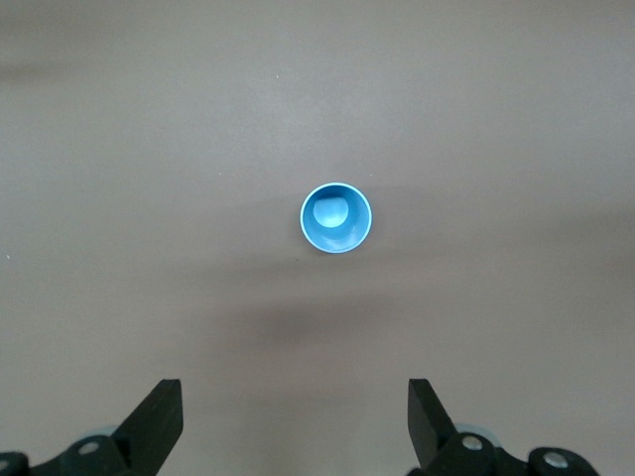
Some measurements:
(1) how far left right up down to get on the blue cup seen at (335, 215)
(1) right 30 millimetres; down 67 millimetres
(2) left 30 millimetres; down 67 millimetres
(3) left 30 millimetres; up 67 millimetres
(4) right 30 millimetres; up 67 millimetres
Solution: 4
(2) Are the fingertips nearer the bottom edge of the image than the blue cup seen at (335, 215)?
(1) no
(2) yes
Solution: 2
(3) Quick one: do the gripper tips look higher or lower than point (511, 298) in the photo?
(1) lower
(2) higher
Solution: 1
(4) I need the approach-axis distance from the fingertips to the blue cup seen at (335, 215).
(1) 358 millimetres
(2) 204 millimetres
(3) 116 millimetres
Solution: 1
